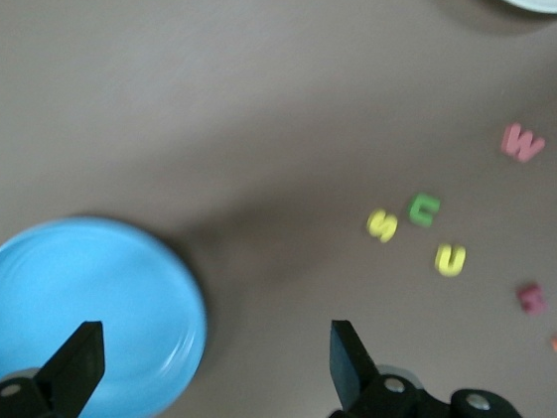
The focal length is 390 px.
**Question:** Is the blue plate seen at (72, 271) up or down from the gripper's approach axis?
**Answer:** down

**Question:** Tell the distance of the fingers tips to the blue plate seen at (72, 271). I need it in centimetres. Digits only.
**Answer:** 21.3

